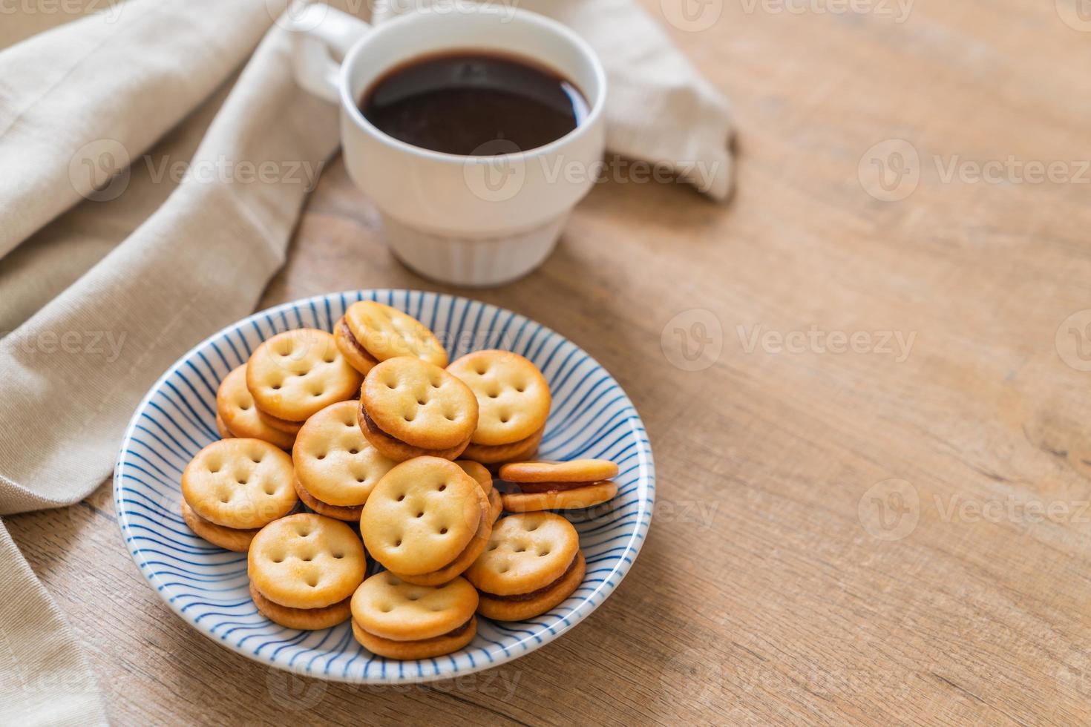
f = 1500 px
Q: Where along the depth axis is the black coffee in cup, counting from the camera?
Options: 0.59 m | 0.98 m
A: 0.59 m
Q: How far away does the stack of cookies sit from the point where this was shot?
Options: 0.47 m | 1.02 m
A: 0.47 m
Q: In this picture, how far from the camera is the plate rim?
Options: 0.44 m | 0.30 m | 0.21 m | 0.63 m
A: 0.44 m
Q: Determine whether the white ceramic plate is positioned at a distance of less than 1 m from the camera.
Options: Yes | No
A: Yes
